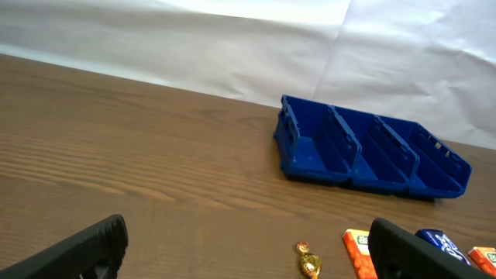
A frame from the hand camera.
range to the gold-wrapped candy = 10.5 inches.
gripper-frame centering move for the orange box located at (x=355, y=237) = Right: 5.0 inches; down: 6.6 inches.
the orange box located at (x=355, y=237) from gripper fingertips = 10.3 inches.
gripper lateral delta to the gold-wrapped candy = Right: 2.6 inches.
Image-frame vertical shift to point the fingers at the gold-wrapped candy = Down.
